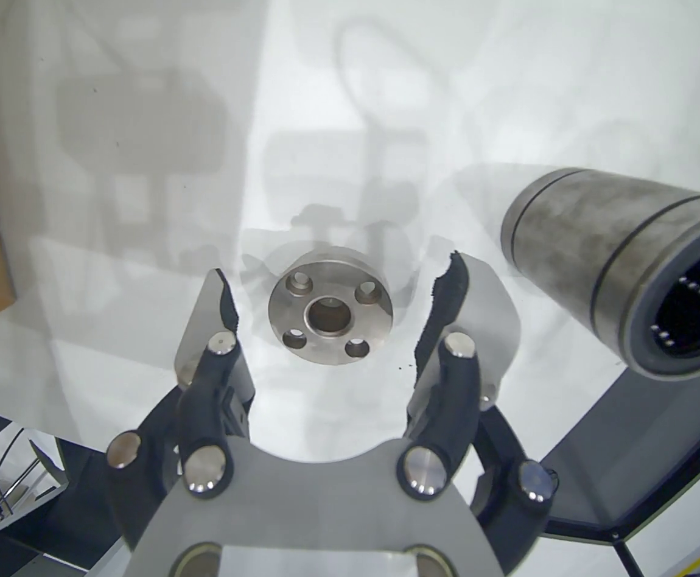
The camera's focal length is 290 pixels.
1. Estimate the distance between the camera and the spot at pixel <24, 184>.
A) 2 inches B) 3 inches C) 5 inches
C
2. Tell me: the metal cylinder at <610, 265> or the spot at pixel <332, 188>, which is nearer the camera?
A) the metal cylinder at <610, 265> B) the spot at pixel <332, 188>
A
3. If I'm looking through this camera, how far away is the spot at pixel <480, 83>?
A) 8 inches B) 30 inches C) 15 inches D) 4 inches
D
4. Measure the metal disc at <331, 316> to the metal cylinder at <610, 265>, straight line.
A) 3 inches B) 1 inch C) 2 inches D) 4 inches
D
5. depth of the metal disc at <331, 316>
A) 12 inches B) 5 inches C) 3 inches D) 8 inches
B
6. From the spot at pixel <135, 313>, how far is the spot at pixel <582, 37>?
A) 10 inches B) 20 inches
A
7. Nearer to camera: the spot at pixel <321, 126>, or the spot at pixel <399, 244>?
A) the spot at pixel <321, 126> B) the spot at pixel <399, 244>
A
8. Compute the depth of the spot at pixel <582, 37> in camera coordinates.
A) 2 inches B) 4 inches
B
